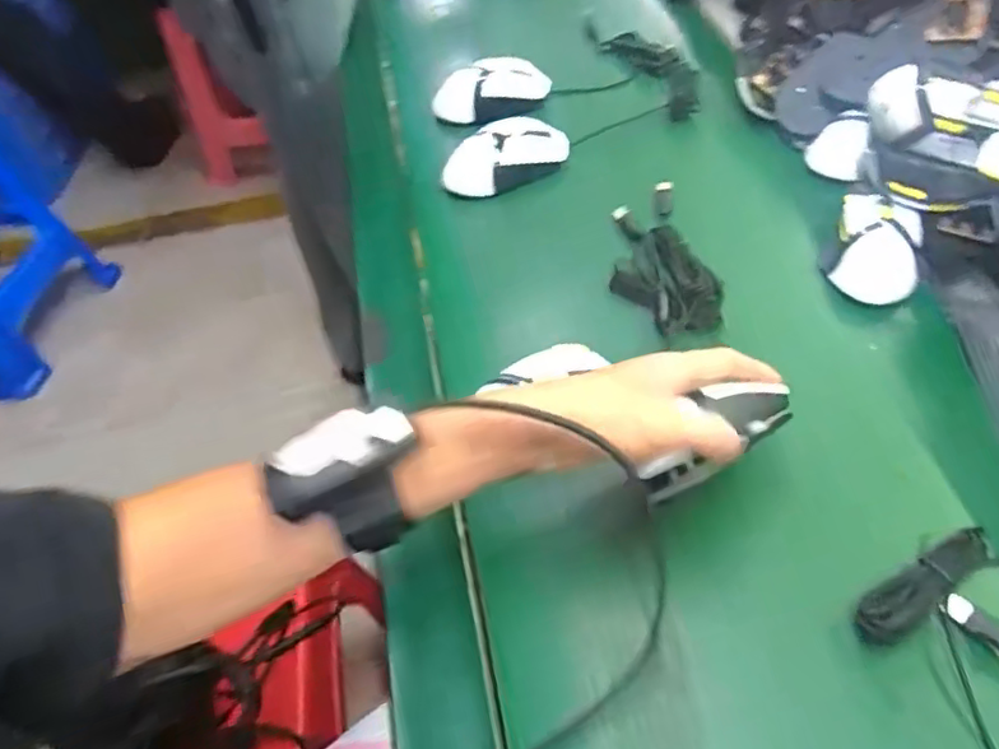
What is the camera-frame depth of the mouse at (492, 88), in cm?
77.6
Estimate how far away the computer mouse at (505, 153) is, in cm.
69.7
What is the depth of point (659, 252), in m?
0.604
